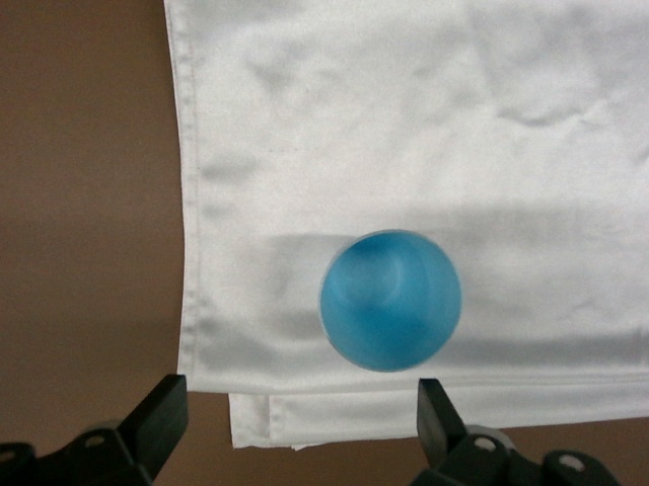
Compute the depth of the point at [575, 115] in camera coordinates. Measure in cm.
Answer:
~28.5 centimetres
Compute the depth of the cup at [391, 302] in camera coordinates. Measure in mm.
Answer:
~284 millimetres
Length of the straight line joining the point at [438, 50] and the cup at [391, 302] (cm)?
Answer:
~18.1 centimetres
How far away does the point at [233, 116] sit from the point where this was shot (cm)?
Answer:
~26.9 centimetres
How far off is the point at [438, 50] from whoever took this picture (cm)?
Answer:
~27.3 centimetres
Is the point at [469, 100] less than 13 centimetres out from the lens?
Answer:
No
